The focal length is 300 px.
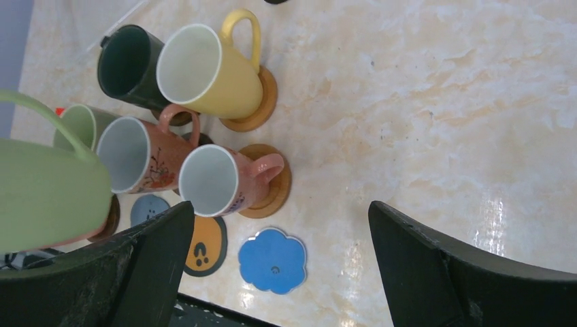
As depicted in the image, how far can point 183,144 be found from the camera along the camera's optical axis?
1.135ft

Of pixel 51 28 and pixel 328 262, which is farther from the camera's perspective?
pixel 51 28

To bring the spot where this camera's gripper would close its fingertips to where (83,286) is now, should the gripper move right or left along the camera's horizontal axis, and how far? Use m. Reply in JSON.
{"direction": "left", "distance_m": 0.043}

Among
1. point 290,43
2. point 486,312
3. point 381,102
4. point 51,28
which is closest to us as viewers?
point 486,312

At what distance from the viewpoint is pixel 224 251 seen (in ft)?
1.212

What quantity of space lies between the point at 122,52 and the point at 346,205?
333 mm

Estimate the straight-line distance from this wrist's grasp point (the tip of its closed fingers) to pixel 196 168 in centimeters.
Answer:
17.2

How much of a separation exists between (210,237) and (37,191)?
211 mm

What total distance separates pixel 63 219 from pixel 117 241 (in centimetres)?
16.5

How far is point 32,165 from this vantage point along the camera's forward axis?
0.636 feet

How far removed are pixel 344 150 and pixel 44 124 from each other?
0.586 meters

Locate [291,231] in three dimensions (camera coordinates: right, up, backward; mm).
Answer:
(3, -76, -338)

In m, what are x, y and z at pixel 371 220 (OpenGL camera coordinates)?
(0.040, -0.027, -0.144)

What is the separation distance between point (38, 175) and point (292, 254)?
0.788ft

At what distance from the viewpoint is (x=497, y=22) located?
0.278 m

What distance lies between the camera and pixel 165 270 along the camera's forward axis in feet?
0.365

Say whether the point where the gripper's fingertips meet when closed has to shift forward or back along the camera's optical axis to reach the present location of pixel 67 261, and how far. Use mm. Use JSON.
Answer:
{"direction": "back", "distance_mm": 75}

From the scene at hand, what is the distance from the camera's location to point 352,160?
1.048 ft

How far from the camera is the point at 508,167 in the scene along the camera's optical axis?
262 millimetres

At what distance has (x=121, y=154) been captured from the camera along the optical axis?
1.096ft

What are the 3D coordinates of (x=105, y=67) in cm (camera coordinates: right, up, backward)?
(-22.8, 12.2, -36.3)

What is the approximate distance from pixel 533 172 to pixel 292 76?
0.855 feet

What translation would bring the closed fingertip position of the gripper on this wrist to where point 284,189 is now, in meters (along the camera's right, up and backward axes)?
(-0.002, -0.007, -0.190)

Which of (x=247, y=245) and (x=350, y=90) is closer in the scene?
(x=350, y=90)

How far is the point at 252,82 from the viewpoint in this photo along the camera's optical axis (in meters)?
0.327

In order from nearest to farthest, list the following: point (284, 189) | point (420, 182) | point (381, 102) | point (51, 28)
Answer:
point (420, 182) → point (381, 102) → point (284, 189) → point (51, 28)

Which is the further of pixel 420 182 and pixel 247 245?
pixel 247 245
